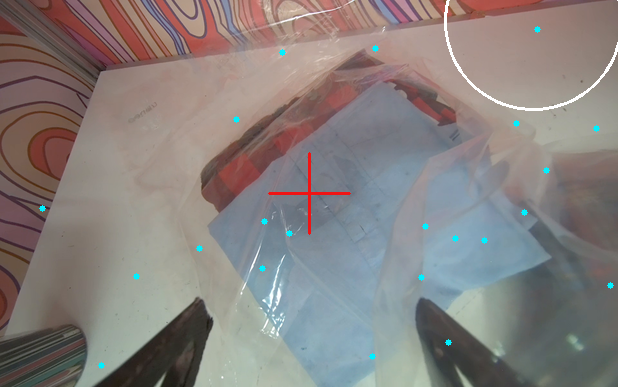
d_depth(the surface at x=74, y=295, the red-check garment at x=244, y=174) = 5.8 cm
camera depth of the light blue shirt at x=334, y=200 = 23.0 cm
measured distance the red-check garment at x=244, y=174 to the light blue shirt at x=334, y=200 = 11.0 cm
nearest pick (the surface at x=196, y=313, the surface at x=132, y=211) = The surface at x=196, y=313
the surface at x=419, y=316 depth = 9.3 cm
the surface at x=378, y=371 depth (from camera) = 22.2 cm
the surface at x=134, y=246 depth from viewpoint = 32.3 cm
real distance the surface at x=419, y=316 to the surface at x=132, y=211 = 41.4 cm
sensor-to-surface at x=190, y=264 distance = 30.3 cm
